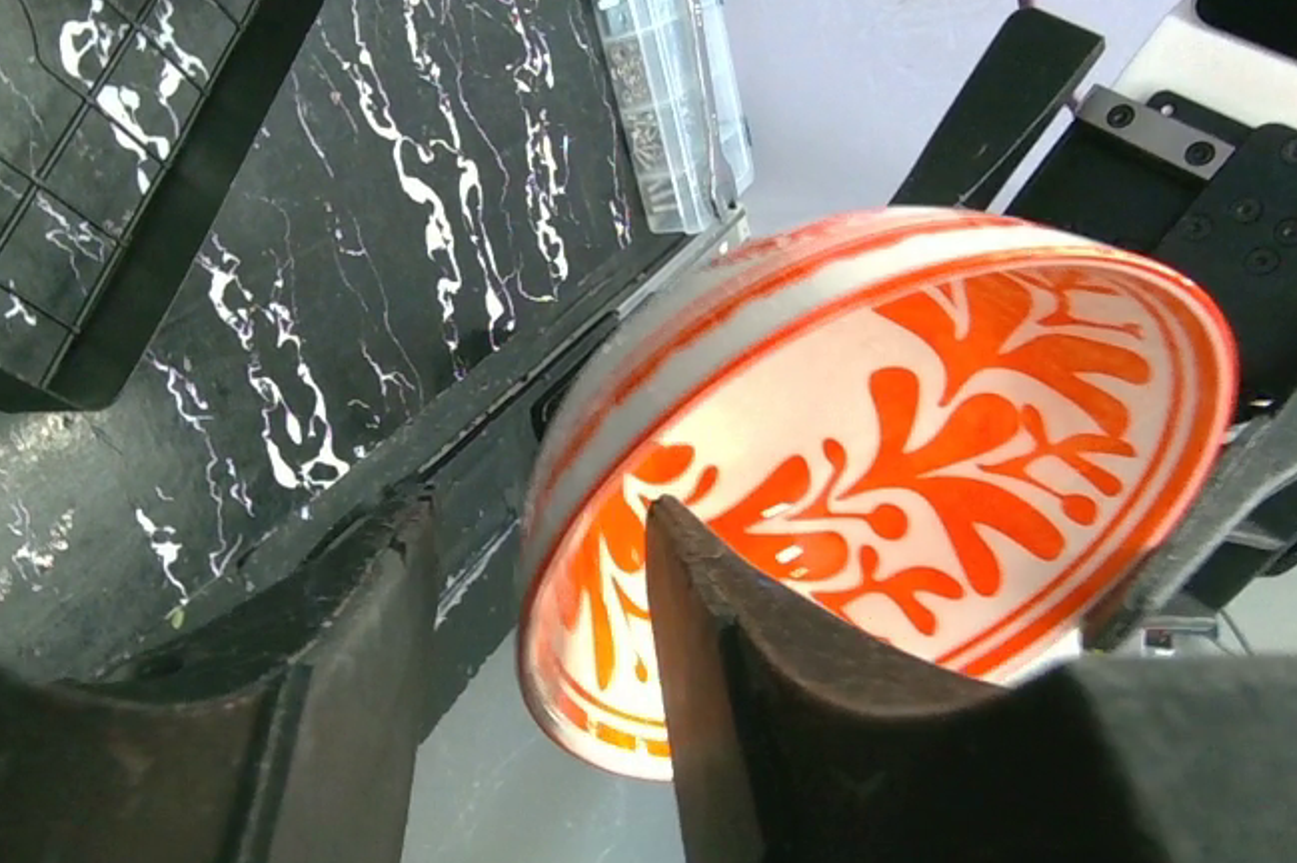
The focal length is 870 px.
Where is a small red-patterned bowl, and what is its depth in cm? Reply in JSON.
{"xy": [924, 388], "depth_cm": 15.7}
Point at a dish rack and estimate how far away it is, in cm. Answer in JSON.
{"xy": [4, 72], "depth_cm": 29.3}
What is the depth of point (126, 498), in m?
0.328
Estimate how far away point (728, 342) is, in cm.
10.3
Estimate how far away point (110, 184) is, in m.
0.324
